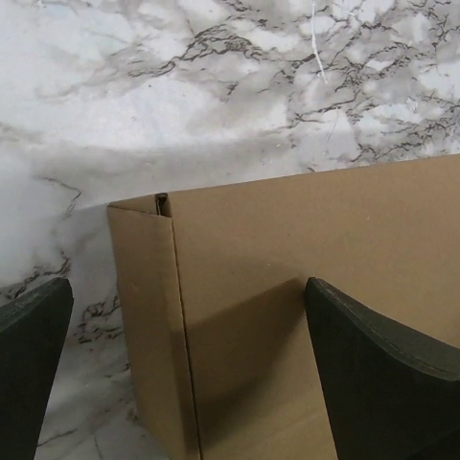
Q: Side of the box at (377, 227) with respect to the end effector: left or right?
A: right
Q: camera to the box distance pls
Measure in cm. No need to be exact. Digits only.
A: 17
